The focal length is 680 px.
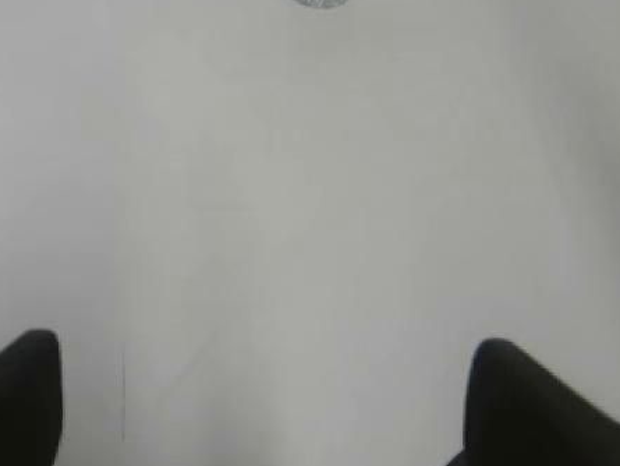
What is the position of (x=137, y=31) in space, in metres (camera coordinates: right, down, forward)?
(-0.132, -0.154, 0.508)

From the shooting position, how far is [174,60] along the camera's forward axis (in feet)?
1.62

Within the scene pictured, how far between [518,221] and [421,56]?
15.6cm

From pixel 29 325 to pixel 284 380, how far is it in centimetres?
14.2

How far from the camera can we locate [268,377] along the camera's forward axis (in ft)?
1.22

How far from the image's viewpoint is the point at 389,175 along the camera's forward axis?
45.9 centimetres

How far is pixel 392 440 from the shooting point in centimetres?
36.4

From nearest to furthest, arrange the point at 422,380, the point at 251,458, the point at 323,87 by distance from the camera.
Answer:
the point at 251,458, the point at 422,380, the point at 323,87

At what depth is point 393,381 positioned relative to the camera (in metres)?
0.38

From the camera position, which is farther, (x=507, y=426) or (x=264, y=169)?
(x=264, y=169)

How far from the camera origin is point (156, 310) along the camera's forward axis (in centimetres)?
38.6

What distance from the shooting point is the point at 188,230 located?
416 mm

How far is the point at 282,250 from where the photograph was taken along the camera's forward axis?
41.7 cm

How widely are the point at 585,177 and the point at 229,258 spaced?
0.25 meters

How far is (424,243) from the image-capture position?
43.2cm

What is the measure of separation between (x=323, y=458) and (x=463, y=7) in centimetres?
38.4

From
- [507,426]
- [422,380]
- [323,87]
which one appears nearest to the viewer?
[507,426]

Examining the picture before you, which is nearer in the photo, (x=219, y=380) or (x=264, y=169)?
(x=219, y=380)

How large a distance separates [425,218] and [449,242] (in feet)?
0.07

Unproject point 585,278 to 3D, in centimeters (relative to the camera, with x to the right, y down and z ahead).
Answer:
(16.5, 2.6, 43.2)

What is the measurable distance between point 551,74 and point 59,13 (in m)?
0.38

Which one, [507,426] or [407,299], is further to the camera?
[407,299]

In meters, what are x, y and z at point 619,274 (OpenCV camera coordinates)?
(0.186, 0.024, 0.437)
